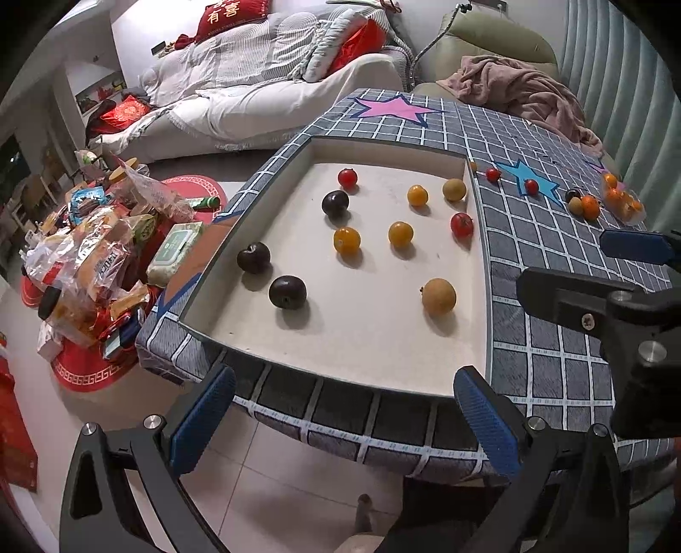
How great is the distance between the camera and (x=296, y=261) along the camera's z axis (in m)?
0.224

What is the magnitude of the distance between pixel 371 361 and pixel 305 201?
7.33 inches

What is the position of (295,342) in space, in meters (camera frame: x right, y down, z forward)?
(-0.035, 0.037, 0.184)

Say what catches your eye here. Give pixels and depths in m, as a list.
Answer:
- shallow white tray (383, 357): 0.175 m
- sofa (264, 85): 0.999 m

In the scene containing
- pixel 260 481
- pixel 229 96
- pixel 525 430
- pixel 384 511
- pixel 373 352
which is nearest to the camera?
pixel 525 430

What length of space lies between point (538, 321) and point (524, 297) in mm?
145

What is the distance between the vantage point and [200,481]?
0.575 m

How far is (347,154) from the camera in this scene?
1.029ft

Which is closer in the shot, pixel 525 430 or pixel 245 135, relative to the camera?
pixel 525 430

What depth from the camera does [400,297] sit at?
200 millimetres

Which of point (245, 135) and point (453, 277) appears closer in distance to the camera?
point (453, 277)

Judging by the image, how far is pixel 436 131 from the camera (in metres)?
0.384

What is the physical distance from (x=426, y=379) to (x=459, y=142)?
0.394 meters

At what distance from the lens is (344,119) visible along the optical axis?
0.422m

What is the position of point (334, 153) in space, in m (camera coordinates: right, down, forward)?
(-0.012, -0.184, 0.317)

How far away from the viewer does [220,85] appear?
1.286 meters

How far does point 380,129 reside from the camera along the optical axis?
39.0 centimetres

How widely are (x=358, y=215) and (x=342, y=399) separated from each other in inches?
6.85
